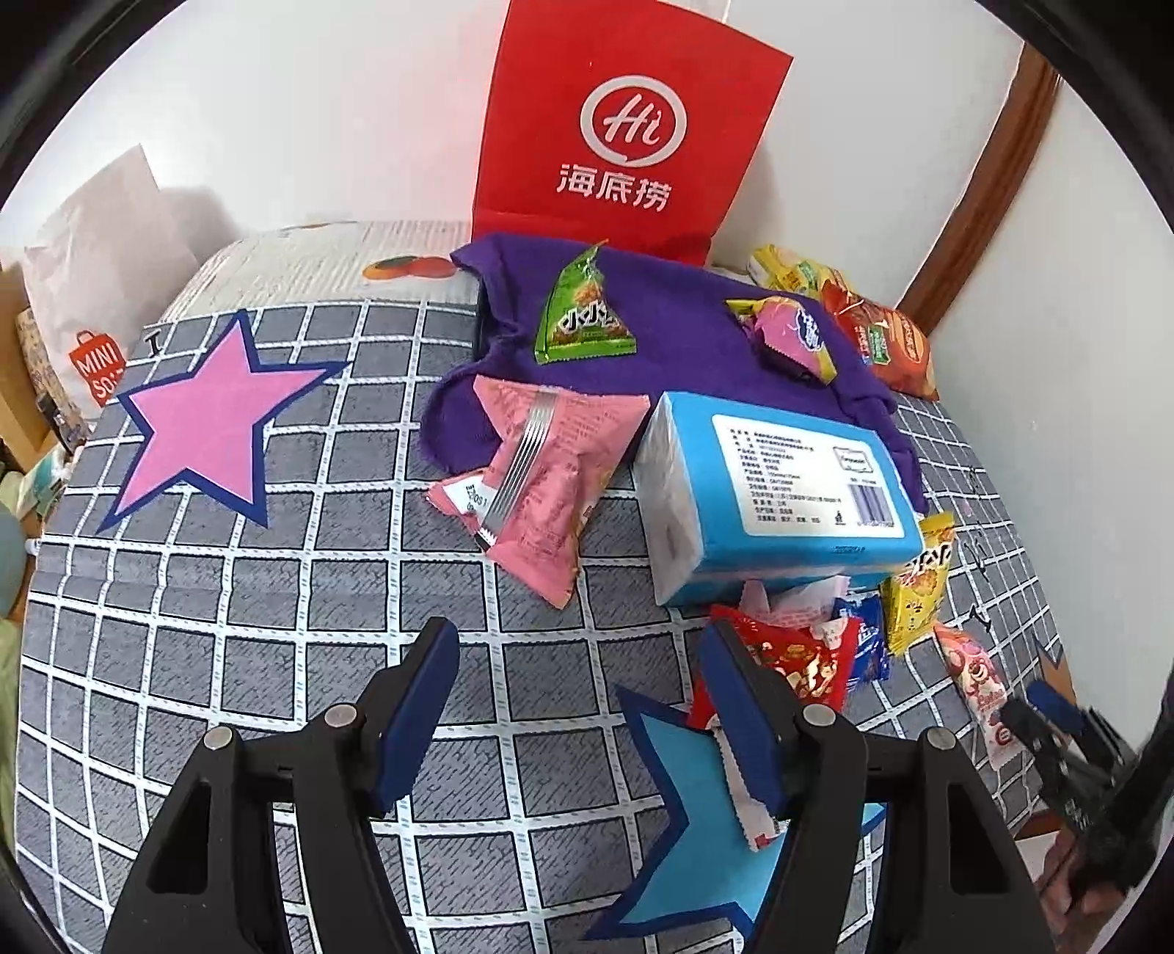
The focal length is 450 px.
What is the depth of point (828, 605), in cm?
20.0
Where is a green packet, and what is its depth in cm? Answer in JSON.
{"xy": [584, 316], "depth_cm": 27.3}
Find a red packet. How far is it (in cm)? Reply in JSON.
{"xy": [800, 661], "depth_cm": 16.3}
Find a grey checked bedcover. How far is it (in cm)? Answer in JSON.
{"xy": [221, 632], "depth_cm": 14.6}
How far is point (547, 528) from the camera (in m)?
0.188
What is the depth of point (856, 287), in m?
0.545
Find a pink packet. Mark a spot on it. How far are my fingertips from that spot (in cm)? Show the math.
Where the fingertips would meet: at (579, 627), depth ≈ 13.1 cm
Pink packet: at (544, 478), depth ≈ 18.1 cm
Forward = object depth − fingertip depth = 18.1 − 13.1 = 5.0 cm
Right of the fingertips ≈ -1.4 cm
Down from the fingertips ≈ -4.7 cm
Straight-line distance = √(forward² + right² + down²) = √(5.0² + (-1.4)² + (-4.7)²) = 7.0 cm
